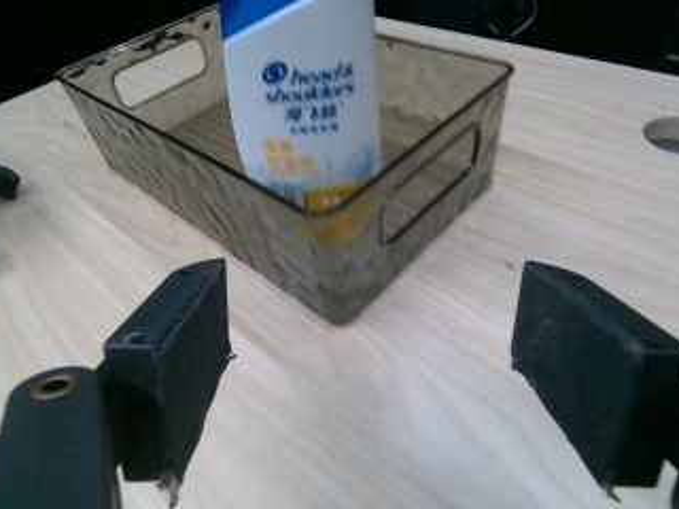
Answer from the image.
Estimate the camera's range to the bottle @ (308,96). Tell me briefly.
Relative to the camera, the bottle @ (308,96) sits at a depth of 16.5 centimetres.
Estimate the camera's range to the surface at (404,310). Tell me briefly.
Relative to the camera, the surface at (404,310) sits at a depth of 23.8 centimetres.
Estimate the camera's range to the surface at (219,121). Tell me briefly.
Relative to the camera, the surface at (219,121) sits at a depth of 38.9 centimetres.
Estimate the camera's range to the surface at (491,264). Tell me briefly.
Relative to the camera, the surface at (491,264) sits at a depth of 25.3 centimetres.
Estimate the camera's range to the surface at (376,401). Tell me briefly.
Relative to the camera, the surface at (376,401) sits at a depth of 20.4 centimetres.
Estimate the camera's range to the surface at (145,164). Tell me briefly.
Relative to the camera, the surface at (145,164) sits at a depth of 28.8 centimetres.
